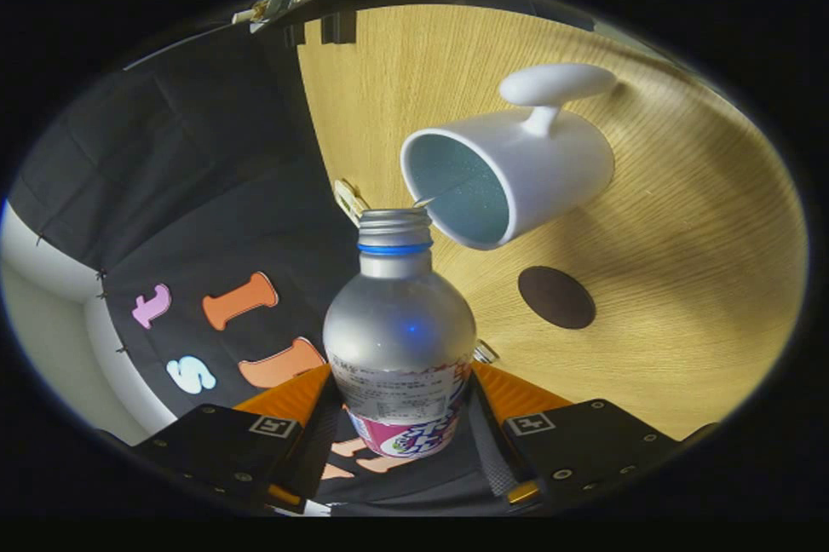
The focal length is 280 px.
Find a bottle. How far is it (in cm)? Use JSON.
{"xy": [400, 331], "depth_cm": 8.8}
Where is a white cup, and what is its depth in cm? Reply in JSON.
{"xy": [509, 165], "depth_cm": 7.5}
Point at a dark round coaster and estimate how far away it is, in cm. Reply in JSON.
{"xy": [555, 296], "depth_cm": 18.9}
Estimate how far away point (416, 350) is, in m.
0.088
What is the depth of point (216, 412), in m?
0.070
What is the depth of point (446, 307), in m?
0.095
